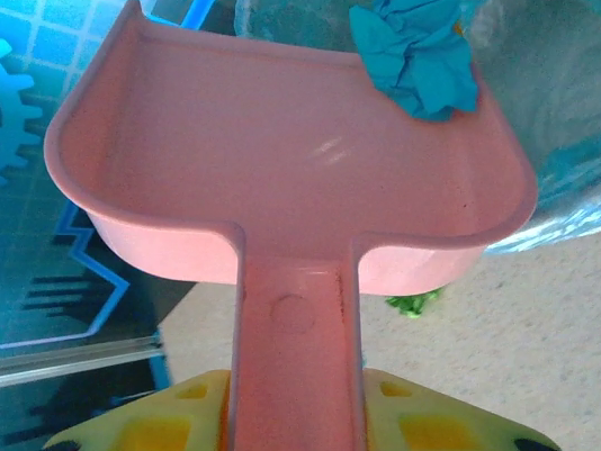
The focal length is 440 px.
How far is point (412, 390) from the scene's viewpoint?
0.08 m

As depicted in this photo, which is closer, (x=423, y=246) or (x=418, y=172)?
(x=423, y=246)

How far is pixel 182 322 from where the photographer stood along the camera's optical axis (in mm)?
893

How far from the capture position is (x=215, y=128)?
16.3 centimetres

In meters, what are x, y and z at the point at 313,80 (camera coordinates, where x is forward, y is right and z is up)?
(0.184, 0.005, 0.060)

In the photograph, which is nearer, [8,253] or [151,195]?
[151,195]

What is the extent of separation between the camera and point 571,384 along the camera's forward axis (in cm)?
39.5

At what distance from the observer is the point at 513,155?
0.13m

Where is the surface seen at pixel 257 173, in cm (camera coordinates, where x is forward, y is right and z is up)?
(15.6, -1.5, 1.8)

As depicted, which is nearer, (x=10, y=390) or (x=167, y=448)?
(x=167, y=448)

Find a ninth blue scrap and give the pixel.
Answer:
[415, 47]

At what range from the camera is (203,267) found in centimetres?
11.3

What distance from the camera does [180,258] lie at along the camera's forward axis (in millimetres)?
110

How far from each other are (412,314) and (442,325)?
35 mm

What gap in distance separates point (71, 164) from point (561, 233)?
175 mm

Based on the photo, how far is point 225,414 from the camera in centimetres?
7.8

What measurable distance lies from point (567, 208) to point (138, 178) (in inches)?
5.80

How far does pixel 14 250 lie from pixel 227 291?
0.34m
